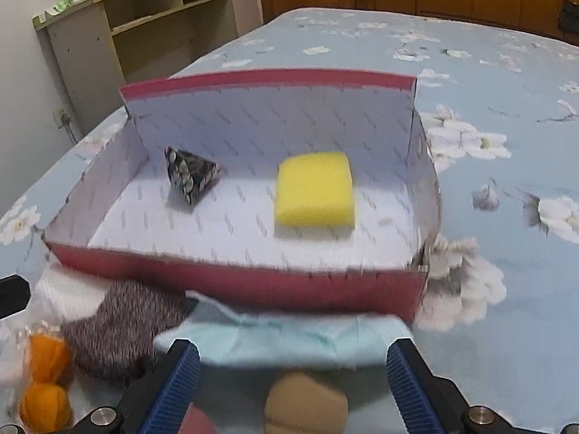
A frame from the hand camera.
Prompt: A mislabeled point sits on the dark patterned pouch although it was supposed to mark the yellow sponge. Is the mistake an offset to the left or right?
Response: left

Prompt: Suppose a bug flipped the camera feed horizontally. Would the yellow sponge then show up to the right or left of the dark patterned pouch?
Response: left

